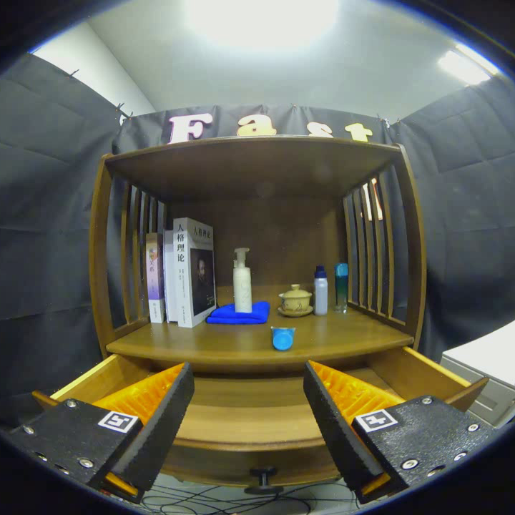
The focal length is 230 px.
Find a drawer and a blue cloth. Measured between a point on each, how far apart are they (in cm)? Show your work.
Drawer: pixel (249, 426), depth ≈ 28.3 cm
Blue cloth: pixel (223, 315), depth ≈ 53.0 cm
Offset across the image ≈ 16.6 cm
Depth offset = 53.0 - 28.3 = 24.7 cm
Distance = √(offset across the image² + depth offset²) = √(16.6² + 24.7²) = 29.8 cm
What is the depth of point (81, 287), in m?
0.825
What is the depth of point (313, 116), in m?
1.023
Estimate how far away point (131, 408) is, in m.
0.082
